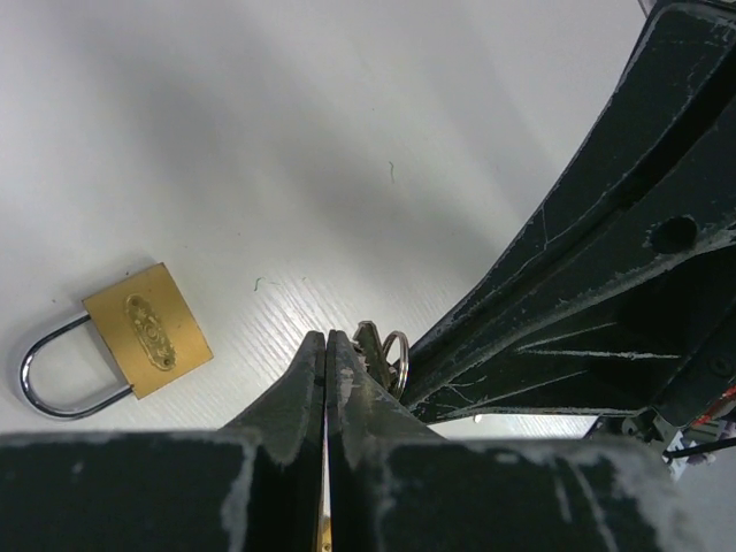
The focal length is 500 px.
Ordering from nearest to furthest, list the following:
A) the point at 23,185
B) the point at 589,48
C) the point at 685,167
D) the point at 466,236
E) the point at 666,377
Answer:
the point at 685,167 → the point at 666,377 → the point at 23,185 → the point at 466,236 → the point at 589,48

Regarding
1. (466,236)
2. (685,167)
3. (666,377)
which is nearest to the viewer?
(685,167)

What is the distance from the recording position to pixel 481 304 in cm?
13.1

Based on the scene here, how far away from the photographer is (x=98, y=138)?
28.5 cm

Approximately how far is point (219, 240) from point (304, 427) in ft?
0.847

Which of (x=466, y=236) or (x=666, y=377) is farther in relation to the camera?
(x=466, y=236)

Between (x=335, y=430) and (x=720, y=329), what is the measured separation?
0.111 meters

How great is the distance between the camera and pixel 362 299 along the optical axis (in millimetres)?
367

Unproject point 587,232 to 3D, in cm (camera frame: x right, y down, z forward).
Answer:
(5.4, -1.1, 12.6)

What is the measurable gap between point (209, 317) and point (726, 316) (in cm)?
26.6

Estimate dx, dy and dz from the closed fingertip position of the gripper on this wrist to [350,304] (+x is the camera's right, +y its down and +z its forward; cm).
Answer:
(-0.1, 0.1, 21.3)

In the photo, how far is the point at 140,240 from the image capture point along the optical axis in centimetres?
29.5

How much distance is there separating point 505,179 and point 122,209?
30.9 centimetres

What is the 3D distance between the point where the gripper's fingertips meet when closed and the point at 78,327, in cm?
20.2

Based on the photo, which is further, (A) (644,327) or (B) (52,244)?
(B) (52,244)

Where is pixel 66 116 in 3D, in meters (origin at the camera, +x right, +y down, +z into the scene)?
(-0.177, -0.093, 0.278)

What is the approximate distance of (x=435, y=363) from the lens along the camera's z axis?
130 millimetres

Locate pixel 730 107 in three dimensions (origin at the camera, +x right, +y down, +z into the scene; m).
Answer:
(0.076, -0.035, 0.109)

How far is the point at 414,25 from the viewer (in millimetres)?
402

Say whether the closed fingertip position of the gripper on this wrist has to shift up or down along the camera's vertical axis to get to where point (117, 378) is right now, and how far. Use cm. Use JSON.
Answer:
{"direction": "down", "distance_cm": 4.2}

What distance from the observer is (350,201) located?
36.5cm

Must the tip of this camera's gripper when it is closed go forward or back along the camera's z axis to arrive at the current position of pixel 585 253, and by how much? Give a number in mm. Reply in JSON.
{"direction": "back", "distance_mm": 27}

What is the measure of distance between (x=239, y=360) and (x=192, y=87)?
0.180m

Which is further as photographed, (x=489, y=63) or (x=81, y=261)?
(x=489, y=63)

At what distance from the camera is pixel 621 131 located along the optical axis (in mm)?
126

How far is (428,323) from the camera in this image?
0.395 m

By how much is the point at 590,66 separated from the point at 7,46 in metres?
0.488
